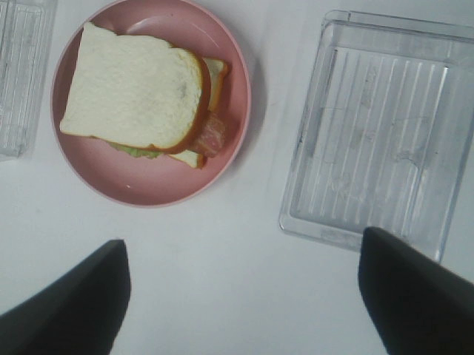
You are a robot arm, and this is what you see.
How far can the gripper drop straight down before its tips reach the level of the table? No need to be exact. The fingertips are 252 mm off the table.
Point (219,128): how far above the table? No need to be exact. Measured up from the table, point (219,128) is at 34 mm.
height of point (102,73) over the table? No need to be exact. Point (102,73) is 54 mm above the table.
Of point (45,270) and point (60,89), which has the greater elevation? The one that's higher is point (60,89).
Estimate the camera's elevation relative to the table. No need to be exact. The lens's height over the table is 366 mm.
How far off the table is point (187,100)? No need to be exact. Measured up from the table, point (187,100) is at 59 mm.
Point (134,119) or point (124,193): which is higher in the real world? The one that's higher is point (134,119).
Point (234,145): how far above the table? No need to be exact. Point (234,145) is 20 mm above the table.
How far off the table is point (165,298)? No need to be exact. Point (165,298) is 0 mm above the table.
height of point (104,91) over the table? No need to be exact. Relative to the table, the height of point (104,91) is 55 mm.
